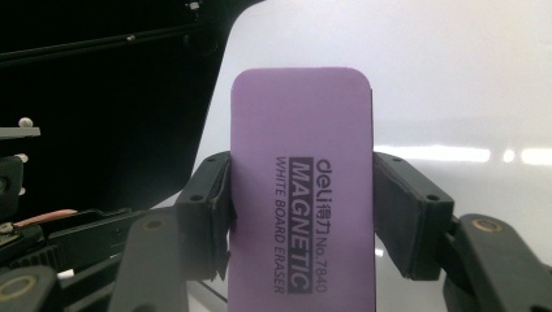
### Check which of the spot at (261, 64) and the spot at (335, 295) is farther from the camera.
The spot at (261, 64)

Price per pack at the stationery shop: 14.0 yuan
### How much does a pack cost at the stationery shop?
A pack costs 14.0 yuan.

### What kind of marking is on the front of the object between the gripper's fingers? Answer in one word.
Text

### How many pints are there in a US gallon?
There are 8 pints in a US gallon.

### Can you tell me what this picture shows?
A dark two-fingered gripper is holding a purple Deli magnetic whiteboard eraser above a shiny white surface.

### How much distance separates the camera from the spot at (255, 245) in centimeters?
~8.9 centimeters

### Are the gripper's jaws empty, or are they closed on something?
The jaws are closed on an object, gripping it from both sides.

